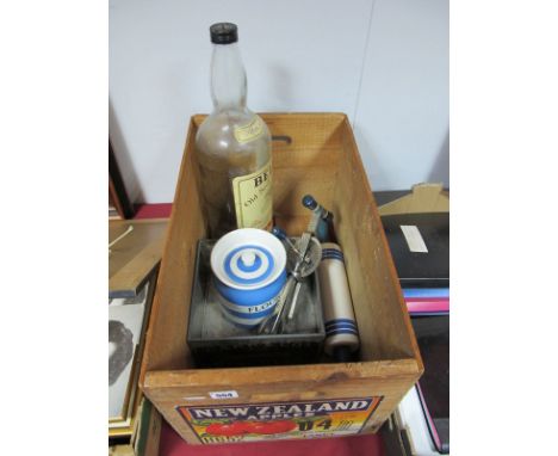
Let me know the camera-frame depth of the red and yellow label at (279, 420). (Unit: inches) 23.3
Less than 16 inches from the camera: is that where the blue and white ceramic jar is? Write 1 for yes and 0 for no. 0
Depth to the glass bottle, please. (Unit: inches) 29.0
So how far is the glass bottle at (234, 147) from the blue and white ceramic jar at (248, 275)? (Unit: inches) 9.3
